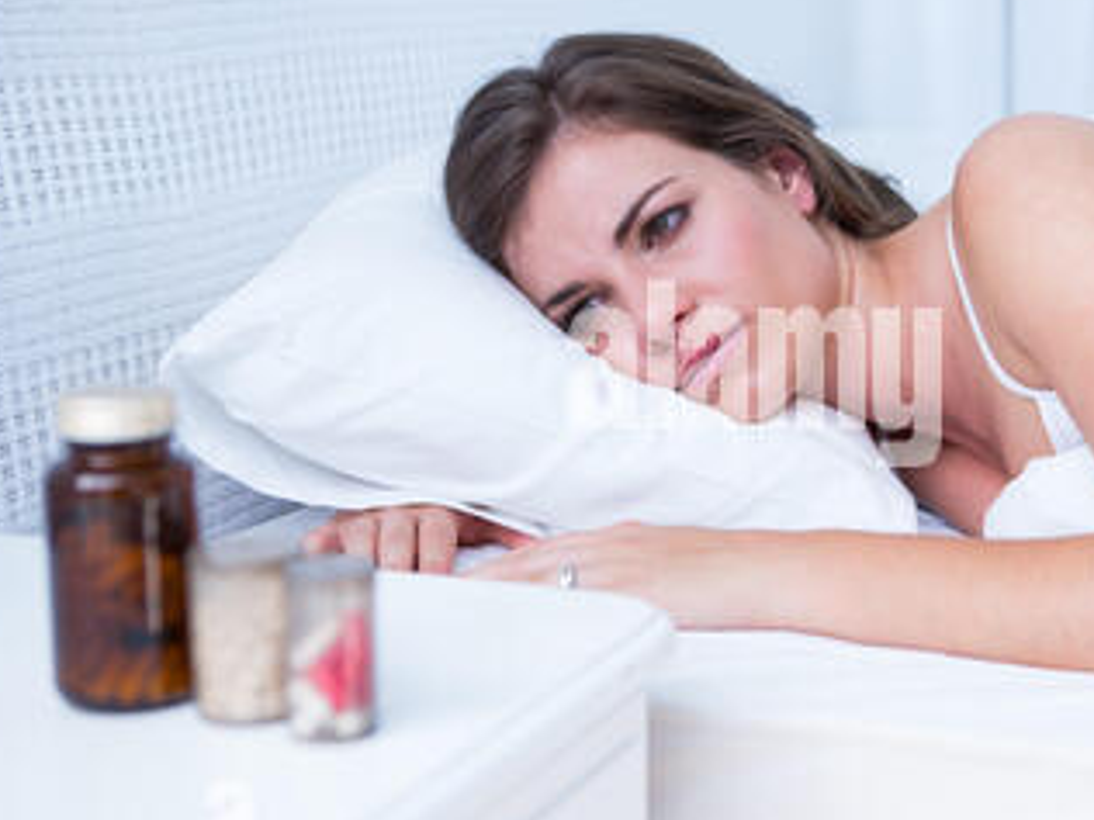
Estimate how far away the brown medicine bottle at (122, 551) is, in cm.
65.0
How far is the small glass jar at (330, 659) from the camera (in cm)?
62.6
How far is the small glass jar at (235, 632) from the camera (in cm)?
64.0
